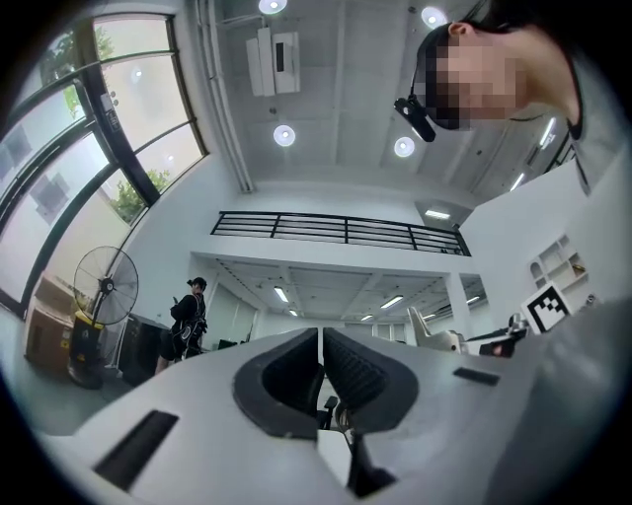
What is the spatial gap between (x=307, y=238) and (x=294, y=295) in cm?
227.3

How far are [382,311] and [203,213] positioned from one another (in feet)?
21.627

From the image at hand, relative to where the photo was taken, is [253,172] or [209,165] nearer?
[209,165]

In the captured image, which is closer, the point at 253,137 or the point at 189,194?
the point at 189,194

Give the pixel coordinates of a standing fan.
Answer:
(104, 286)

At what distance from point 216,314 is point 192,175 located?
11.569 ft

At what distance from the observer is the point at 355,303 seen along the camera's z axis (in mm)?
4621

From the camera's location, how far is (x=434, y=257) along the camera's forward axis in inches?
98.50

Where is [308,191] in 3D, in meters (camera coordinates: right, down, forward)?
(-0.244, -1.689, 3.964)

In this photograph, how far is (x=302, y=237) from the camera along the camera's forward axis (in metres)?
3.073

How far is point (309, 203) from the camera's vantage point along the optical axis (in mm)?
3663

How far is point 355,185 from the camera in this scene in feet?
12.465

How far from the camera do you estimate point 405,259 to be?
2.481m

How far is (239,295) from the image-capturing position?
4.571 meters

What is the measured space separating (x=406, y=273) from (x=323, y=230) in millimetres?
1847

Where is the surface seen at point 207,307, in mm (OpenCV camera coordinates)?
(-2669, 1349, 3021)

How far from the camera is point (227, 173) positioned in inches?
135.56

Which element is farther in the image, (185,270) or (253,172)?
(253,172)
